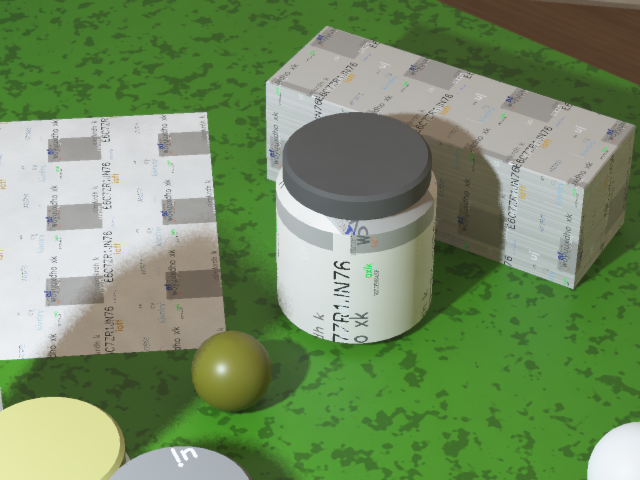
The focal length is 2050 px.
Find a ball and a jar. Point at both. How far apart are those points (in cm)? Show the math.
Ball: pixel (231, 371), depth ≈ 99.2 cm
Jar: pixel (355, 228), depth ≈ 100.5 cm
Offset in the image plane ≈ 9.2 cm
Depth offset = 100.5 - 99.2 = 1.3 cm
Straight-line distance = sqrt(offset in the image plane^2 + depth offset^2) = sqrt(9.2^2 + 1.3^2) = 9.3 cm
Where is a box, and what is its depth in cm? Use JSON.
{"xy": [485, 147], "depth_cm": 107.8}
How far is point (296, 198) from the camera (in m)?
1.014
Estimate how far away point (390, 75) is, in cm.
113.0
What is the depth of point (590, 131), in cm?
108.9
